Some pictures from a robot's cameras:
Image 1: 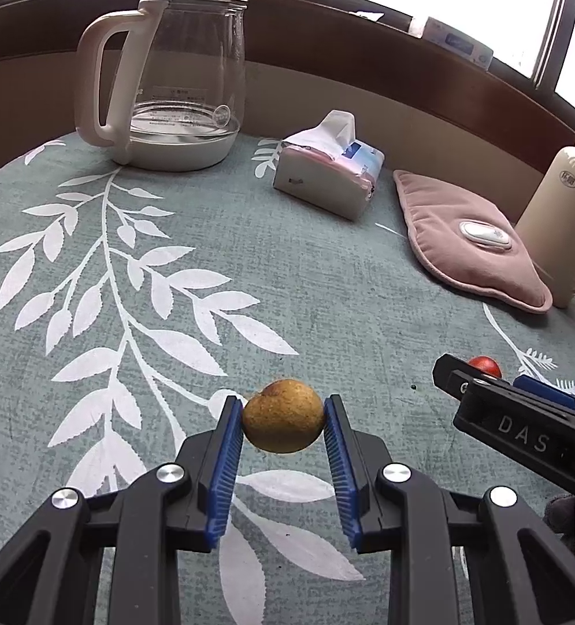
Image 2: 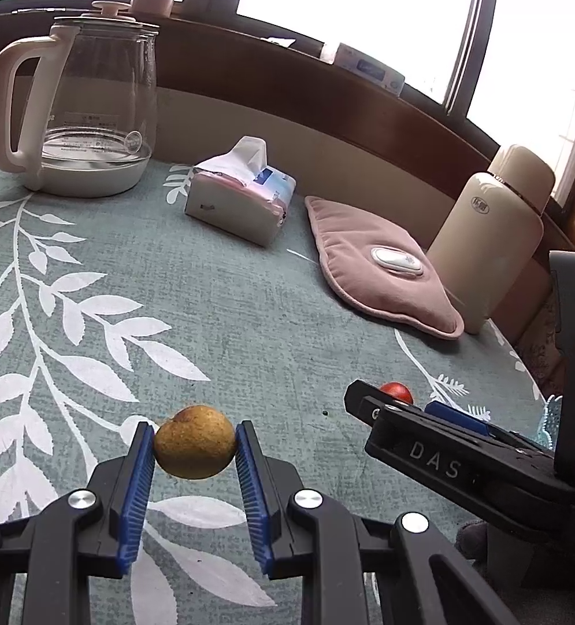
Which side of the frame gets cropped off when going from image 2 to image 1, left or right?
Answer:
right
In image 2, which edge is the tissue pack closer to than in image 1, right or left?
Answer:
left
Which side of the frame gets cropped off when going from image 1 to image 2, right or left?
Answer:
left
